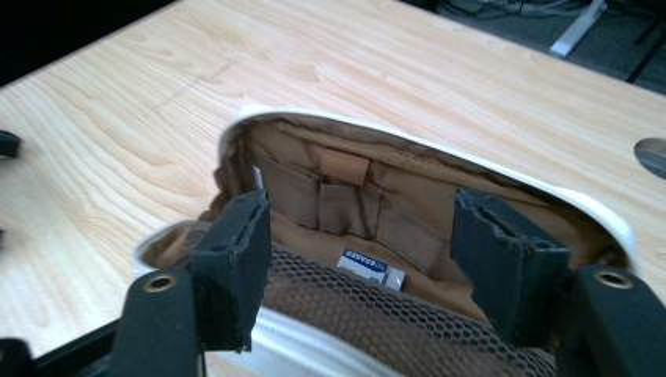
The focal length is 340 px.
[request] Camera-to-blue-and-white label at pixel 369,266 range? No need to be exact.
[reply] 223 mm
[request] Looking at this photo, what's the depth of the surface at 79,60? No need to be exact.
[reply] 375 mm
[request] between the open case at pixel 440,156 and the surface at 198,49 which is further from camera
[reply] the surface at 198,49
